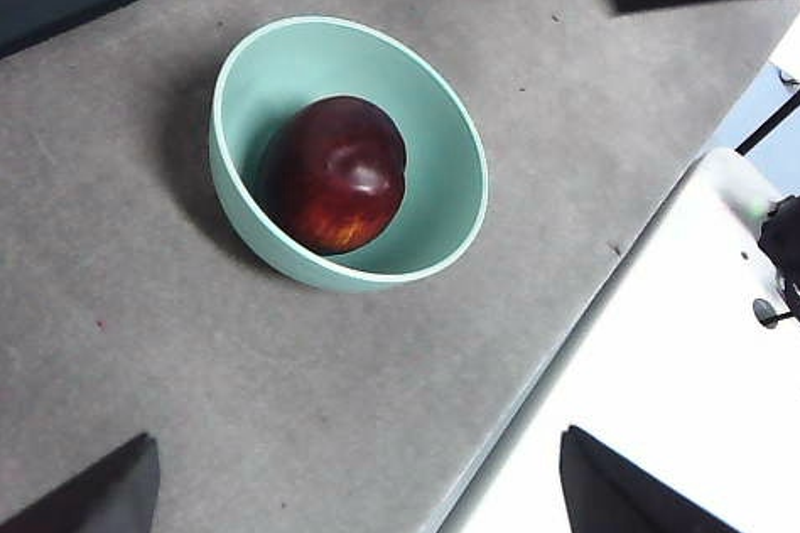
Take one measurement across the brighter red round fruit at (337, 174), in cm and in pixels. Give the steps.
Real span ≈ 5.7 cm
Endpoints: (287, 124), (387, 224)
Span in the image = √((387 - 287)² + (224 - 124)²) = 141 px
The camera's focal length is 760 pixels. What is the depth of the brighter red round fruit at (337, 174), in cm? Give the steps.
Depth = focal length · real span / span in the image = 760 · 5.7 / 141 = 30.7 cm
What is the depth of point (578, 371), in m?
0.383
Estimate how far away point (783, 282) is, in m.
0.468
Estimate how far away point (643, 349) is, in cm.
40.6
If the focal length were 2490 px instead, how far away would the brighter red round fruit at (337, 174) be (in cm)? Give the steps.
Depth = focal length · real span / span in the image = 2490 · 5.7 / 141 = 100.7 cm
